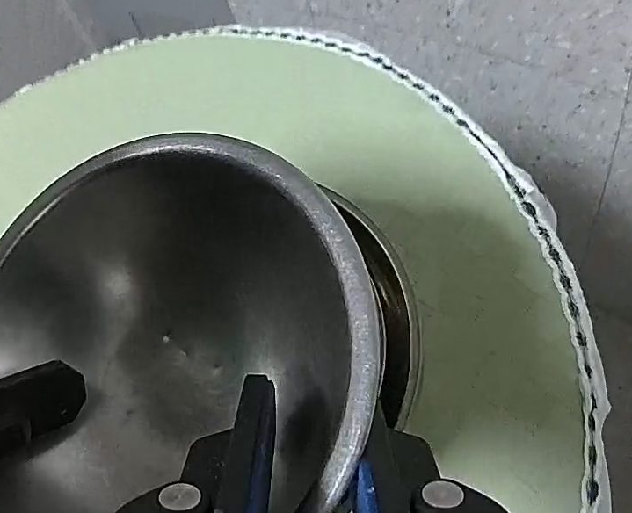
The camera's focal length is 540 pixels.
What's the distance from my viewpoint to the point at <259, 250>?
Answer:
About 13.9 cm.
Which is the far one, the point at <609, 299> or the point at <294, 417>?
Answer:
The point at <609, 299>.
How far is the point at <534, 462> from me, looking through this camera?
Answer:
About 17.0 cm.
